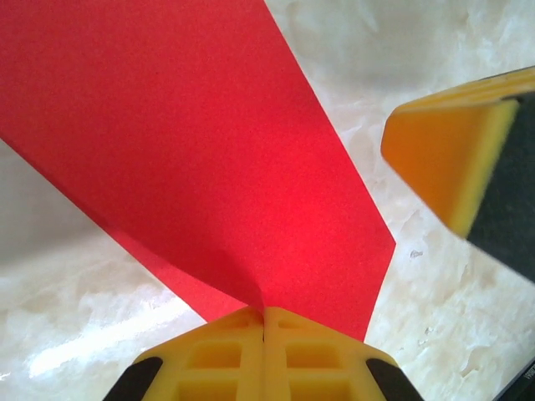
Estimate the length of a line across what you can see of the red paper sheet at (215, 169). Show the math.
Real span ≈ 14.3 cm
Edge pixels: (38, 169), (354, 169)
Span in pixels = 354 - 38 = 316 px
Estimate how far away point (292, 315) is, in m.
0.084
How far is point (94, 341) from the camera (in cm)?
12.4
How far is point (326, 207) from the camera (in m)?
0.175
